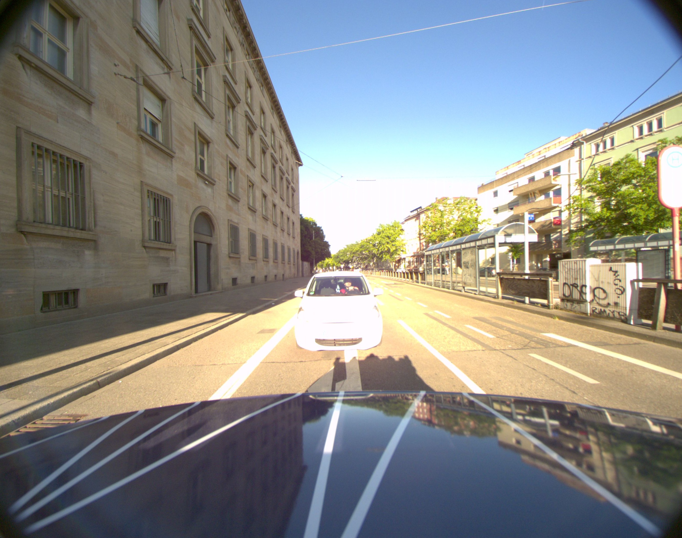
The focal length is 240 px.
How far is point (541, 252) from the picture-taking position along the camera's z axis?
3261 centimetres

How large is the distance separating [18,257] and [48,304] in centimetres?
139

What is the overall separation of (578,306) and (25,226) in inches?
542

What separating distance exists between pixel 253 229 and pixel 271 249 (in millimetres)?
4902

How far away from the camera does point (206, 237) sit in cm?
1346

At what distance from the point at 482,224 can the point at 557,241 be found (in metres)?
13.4

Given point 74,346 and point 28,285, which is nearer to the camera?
point 74,346

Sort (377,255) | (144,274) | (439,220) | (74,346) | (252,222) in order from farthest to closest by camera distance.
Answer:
(377,255)
(439,220)
(252,222)
(144,274)
(74,346)

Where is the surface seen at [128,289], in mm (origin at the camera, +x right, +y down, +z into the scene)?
(-7414, 627, 8279)

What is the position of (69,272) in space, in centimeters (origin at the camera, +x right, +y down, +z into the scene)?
(-741, 2, 650)

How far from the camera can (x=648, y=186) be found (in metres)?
19.3

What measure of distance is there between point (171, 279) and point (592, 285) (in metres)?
14.3

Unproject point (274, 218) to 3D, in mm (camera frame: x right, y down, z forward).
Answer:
(-7593, -5979, 26861)

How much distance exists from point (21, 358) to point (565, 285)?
40.3 ft

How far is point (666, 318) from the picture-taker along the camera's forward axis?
15.0ft

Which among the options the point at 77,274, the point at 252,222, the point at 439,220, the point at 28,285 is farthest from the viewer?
the point at 439,220

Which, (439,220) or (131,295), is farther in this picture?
(439,220)

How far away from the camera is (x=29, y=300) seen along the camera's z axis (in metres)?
5.69

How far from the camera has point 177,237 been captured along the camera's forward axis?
10790mm

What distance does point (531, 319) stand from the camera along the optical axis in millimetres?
7000

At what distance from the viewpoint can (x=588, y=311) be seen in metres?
6.02

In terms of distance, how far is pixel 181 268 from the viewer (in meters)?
11.0

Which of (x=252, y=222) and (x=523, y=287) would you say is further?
(x=252, y=222)
